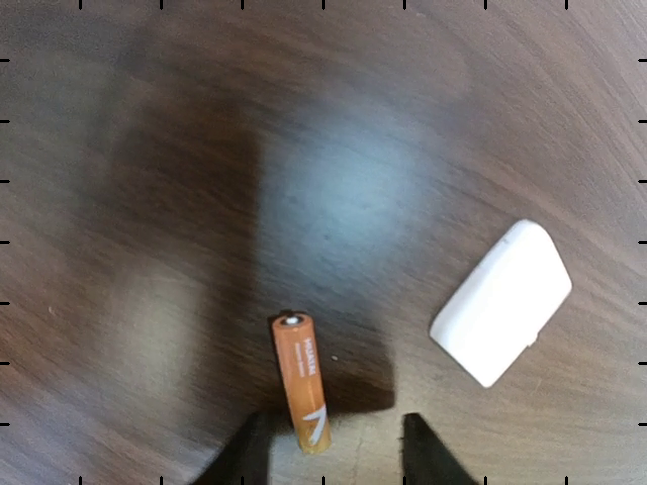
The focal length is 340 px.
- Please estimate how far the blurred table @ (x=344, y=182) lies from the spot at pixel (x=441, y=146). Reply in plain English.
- Roughly 0.031 metres.
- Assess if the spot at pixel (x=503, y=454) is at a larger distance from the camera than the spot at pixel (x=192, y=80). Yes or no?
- yes
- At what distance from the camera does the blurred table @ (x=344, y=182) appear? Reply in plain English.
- 0.089 metres from the camera.
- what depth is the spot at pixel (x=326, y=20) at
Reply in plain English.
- 0.080 metres or so.
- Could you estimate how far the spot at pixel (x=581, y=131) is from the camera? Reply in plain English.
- 0.098 metres.
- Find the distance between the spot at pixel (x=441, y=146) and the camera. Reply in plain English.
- The camera is 0.091 metres from the spot at pixel (x=441, y=146).
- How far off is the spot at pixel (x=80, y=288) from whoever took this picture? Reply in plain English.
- It's 0.082 metres away.
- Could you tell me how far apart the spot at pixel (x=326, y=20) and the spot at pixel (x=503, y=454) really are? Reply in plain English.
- My estimate is 0.175 metres.
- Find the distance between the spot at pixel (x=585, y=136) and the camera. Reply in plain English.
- Estimated at 0.099 metres.
